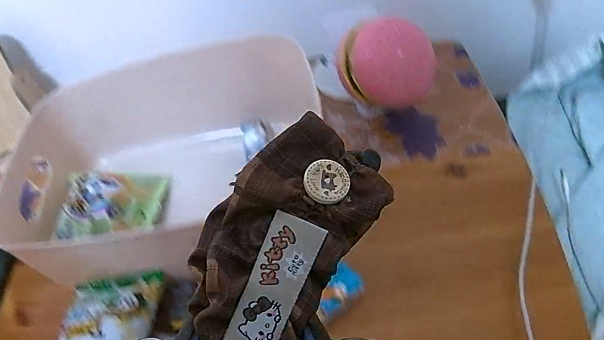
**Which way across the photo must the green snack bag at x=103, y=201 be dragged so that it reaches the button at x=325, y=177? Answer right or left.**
right

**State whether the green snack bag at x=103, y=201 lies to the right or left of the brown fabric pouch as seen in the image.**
left

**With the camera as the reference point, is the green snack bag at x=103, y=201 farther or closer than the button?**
farther

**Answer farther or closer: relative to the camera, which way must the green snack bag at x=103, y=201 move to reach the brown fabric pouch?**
closer

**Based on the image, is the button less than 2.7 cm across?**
Yep.

